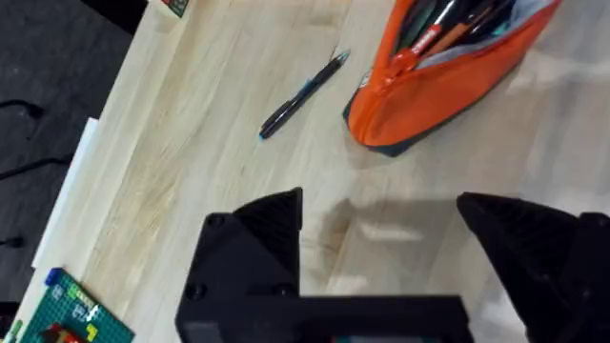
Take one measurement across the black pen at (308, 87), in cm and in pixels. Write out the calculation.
Actual span ≈ 14.1 cm
Opposite edges: (260, 137), (345, 51)
Apparent span = √((345 − 260)² + (137 − 51)²) = 121 px
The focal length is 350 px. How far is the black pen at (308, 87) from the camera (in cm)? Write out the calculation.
Depth = focal length × actual span / apparent span = 350 × 14.1 / 121 = 40.8 cm
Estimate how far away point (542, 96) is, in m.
0.337
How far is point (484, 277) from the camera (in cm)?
32.5
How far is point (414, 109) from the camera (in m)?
0.308
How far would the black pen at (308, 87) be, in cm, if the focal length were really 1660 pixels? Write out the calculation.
Depth = focal length × actual span / apparent span = 1660 × 14.1 / 121 = 193.4 cm
